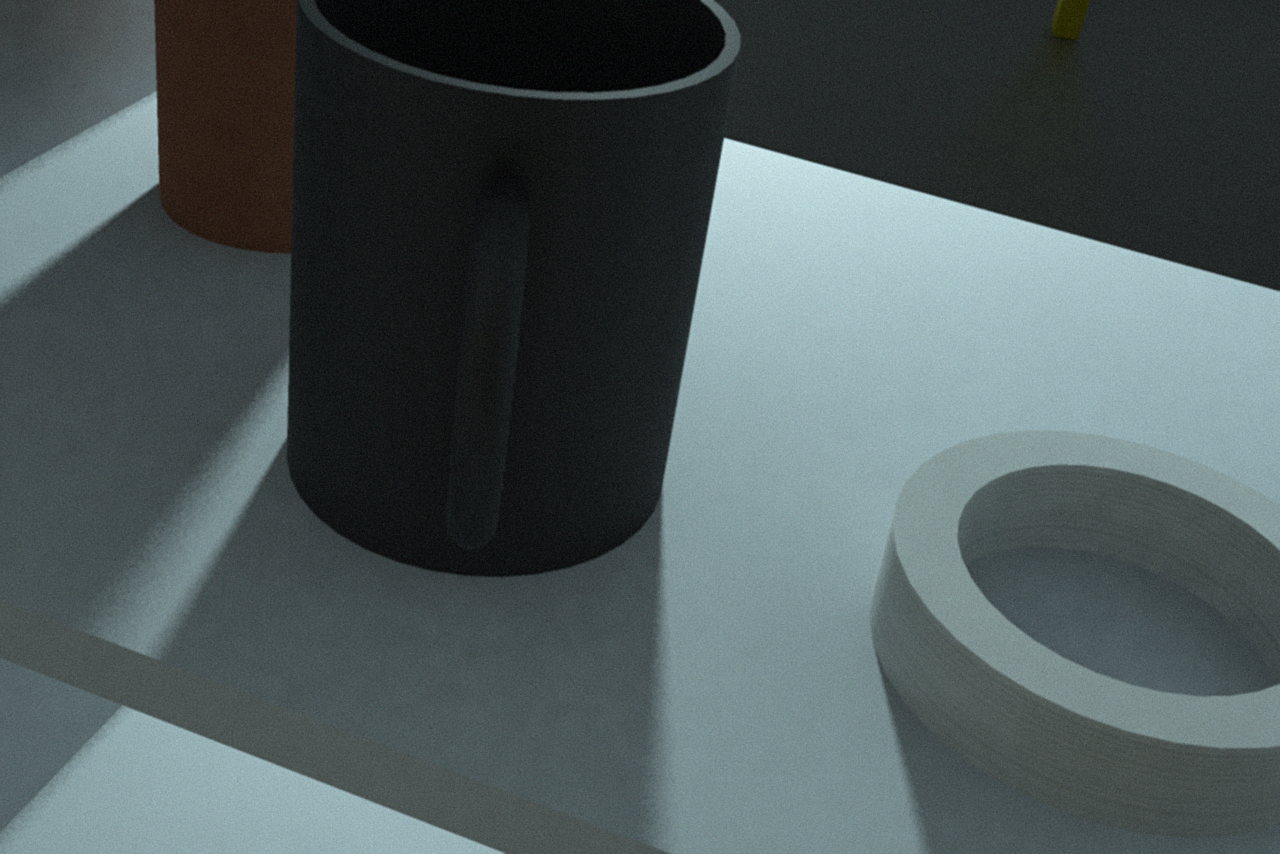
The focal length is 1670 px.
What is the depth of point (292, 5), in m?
0.421
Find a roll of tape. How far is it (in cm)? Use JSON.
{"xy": [1055, 701], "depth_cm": 31.1}
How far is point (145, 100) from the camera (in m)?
0.529
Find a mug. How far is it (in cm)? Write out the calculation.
Location: (586, 272)
Opposite edges: (291, 281), (696, 290)
Size in pixels = sqrt((696 - 291)^2 + (290 - 281)^2) = 405 px
Real size: about 8.4 cm
Depth = focal length * real size / size in pixels = 1670 * 8.4 / 405 = 34.6 cm
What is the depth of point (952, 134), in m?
2.931
